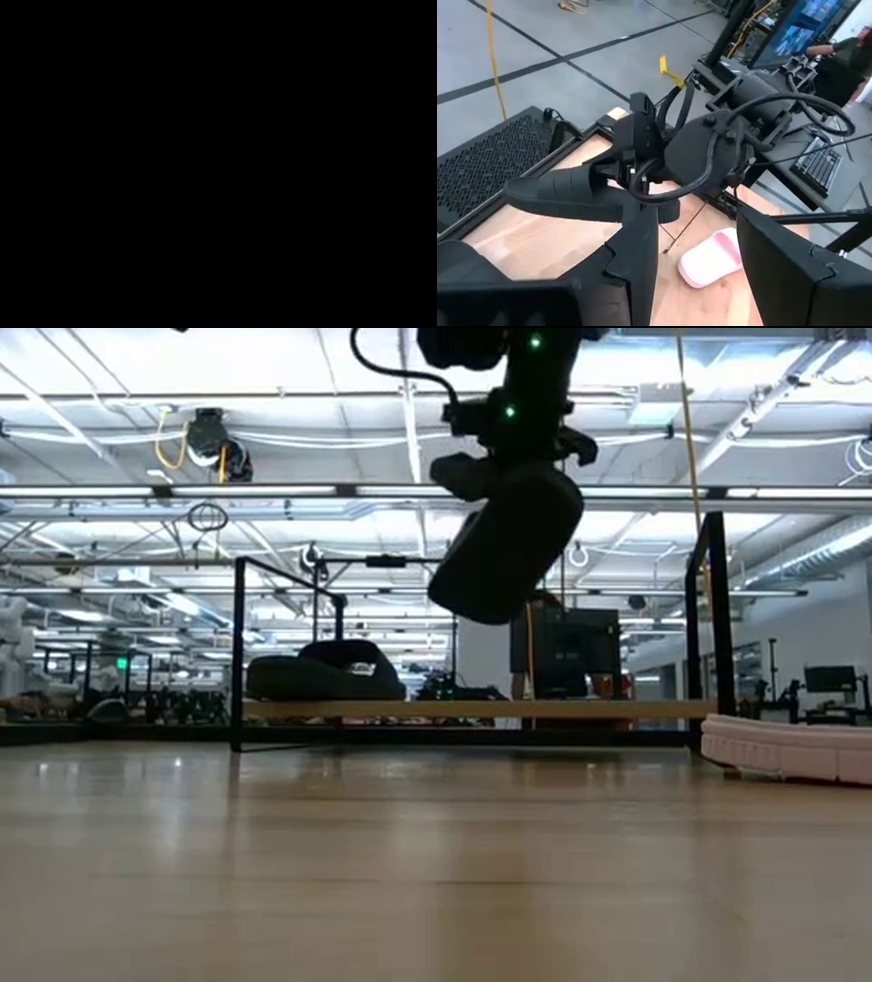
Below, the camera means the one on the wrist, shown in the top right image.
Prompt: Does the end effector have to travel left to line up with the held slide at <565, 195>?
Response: yes

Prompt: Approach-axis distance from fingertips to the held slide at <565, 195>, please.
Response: about 23.8 cm

